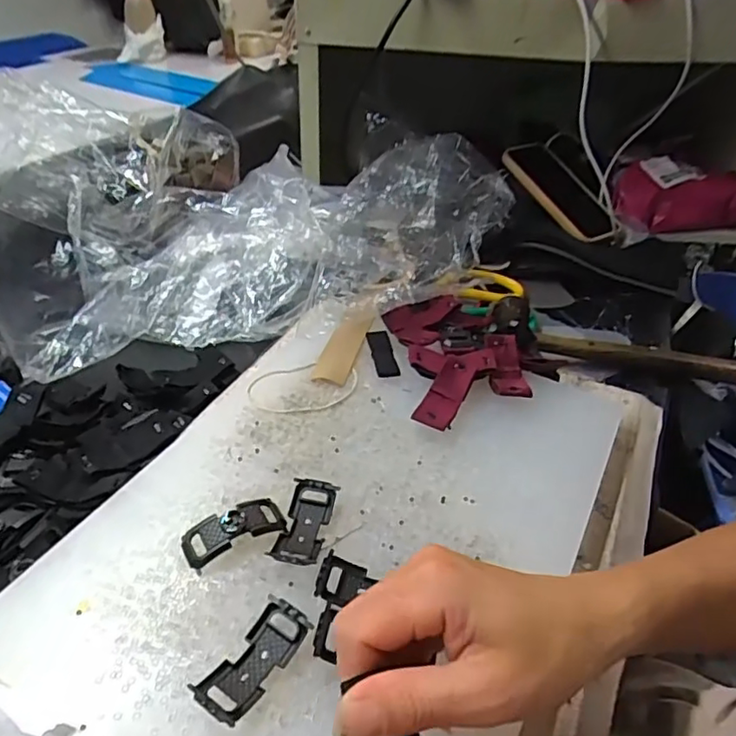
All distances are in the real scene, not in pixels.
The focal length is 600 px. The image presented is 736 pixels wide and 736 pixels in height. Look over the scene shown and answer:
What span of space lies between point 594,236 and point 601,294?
0.091m

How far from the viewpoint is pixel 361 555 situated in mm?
339

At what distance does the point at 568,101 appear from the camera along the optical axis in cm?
82.1

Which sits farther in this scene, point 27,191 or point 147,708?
point 27,191

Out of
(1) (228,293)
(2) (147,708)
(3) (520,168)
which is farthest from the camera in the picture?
(3) (520,168)

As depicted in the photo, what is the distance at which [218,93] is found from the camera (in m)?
0.956

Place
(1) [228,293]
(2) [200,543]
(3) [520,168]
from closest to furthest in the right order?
(2) [200,543]
(1) [228,293]
(3) [520,168]

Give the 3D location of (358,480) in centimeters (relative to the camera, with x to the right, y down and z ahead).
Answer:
(-0.6, 7.2, 38.2)

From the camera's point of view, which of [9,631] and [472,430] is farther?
[472,430]

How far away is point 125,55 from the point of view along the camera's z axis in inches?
41.76

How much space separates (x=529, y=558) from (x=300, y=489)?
140mm

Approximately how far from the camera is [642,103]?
2.513 ft

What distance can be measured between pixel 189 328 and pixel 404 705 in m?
0.424

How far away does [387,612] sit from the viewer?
0.725ft

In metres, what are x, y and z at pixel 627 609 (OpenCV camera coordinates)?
(0.107, 0.100, 0.245)

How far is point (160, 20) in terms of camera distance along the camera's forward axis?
107.0 cm

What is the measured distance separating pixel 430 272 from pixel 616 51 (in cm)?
31.9

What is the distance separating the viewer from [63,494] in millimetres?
373

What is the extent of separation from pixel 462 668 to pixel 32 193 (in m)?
0.608

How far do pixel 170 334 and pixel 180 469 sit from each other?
0.207 meters

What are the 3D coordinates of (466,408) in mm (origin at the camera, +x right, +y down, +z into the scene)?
(71, 29, 430)

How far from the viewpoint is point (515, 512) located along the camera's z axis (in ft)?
1.212

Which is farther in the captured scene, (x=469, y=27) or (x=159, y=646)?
(x=469, y=27)
